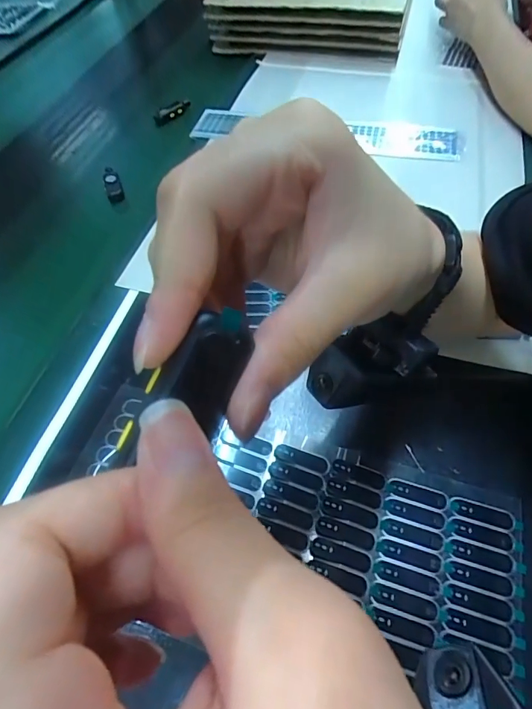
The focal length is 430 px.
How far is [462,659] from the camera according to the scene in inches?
4.69

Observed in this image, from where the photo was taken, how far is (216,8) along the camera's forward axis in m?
0.668

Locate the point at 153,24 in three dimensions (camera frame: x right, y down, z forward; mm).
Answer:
(-252, -740, 958)

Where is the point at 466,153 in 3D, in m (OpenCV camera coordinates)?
(0.233, -0.234, 0.497)

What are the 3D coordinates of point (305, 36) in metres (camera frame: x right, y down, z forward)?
(0.061, -0.485, 0.650)

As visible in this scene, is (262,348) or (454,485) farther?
(454,485)

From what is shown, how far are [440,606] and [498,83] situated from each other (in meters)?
0.709

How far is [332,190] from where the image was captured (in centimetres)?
10.7

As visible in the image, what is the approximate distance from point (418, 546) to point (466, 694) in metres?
0.166

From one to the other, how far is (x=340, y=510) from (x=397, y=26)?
665 mm

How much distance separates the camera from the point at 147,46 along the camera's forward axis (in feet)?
3.337

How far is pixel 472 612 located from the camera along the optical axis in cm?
24.9

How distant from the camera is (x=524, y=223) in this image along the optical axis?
0.778 ft

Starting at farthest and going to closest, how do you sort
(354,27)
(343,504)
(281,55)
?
(281,55), (354,27), (343,504)

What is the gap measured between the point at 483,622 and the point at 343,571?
3.24 inches

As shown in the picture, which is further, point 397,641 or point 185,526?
point 397,641

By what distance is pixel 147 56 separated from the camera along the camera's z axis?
103.6 centimetres

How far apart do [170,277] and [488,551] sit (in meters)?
0.275

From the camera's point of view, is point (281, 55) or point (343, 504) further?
point (281, 55)

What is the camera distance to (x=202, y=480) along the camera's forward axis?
7.7 centimetres

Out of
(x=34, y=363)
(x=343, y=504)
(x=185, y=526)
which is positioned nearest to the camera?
(x=185, y=526)

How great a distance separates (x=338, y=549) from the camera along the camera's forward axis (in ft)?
0.868

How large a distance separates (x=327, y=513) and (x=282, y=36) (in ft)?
2.319
